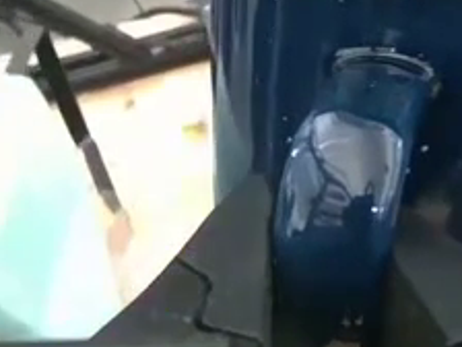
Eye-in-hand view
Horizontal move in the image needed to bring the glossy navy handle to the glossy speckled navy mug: right.
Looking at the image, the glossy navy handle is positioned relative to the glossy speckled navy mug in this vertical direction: down.
